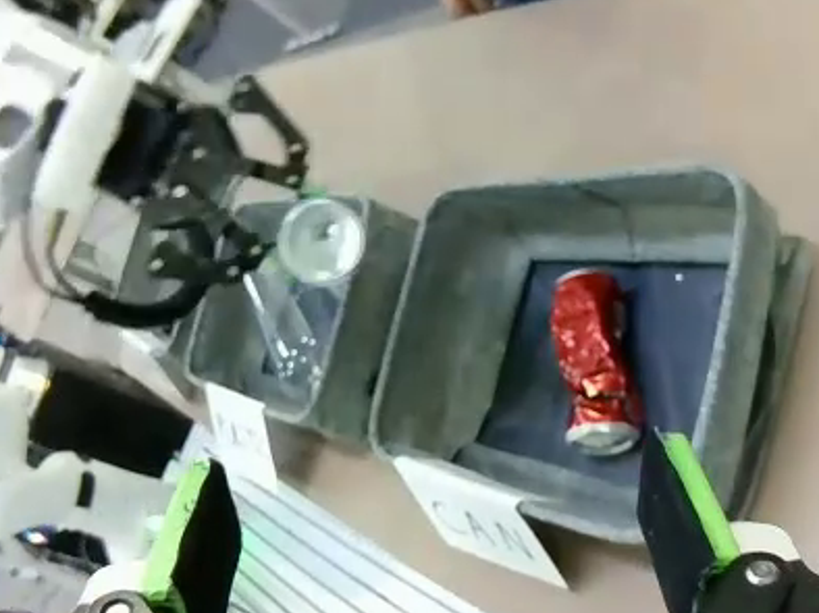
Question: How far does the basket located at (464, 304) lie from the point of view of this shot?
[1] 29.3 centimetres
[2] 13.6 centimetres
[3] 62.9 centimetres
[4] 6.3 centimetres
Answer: 3

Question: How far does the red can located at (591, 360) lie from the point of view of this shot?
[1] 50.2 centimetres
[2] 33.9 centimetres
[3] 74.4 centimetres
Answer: 1

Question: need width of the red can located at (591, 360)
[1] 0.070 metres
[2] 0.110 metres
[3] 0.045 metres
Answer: 3

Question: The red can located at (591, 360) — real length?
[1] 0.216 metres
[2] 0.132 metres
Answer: 2

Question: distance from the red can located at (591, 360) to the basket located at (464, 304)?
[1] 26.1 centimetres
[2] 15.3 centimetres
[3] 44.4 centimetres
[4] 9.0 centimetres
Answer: 2

